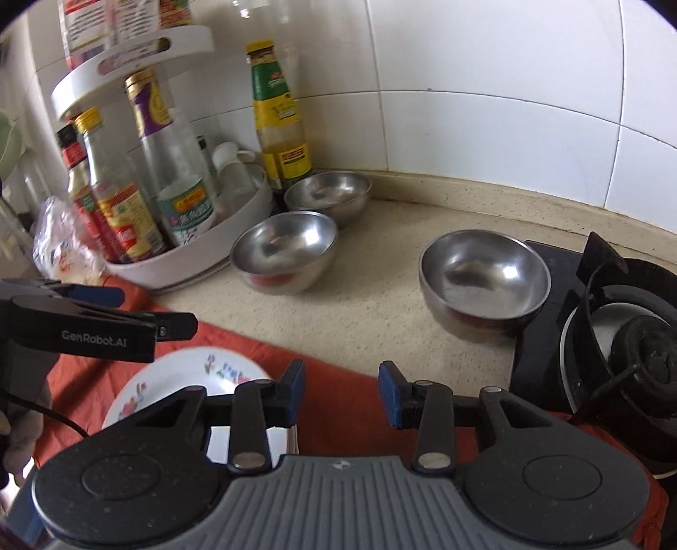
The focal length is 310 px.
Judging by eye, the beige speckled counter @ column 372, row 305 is 30.9 cm from the camera.
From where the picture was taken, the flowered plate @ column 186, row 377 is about 23.9 cm away.
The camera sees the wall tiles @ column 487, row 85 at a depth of 29.5 cm.
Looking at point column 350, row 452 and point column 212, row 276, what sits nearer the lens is point column 350, row 452.
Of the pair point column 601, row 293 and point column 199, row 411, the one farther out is point column 601, row 293.
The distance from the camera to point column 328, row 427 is 21.6 cm.
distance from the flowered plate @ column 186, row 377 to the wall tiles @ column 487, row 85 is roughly 45.5 cm
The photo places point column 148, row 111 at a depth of 24.6 cm.
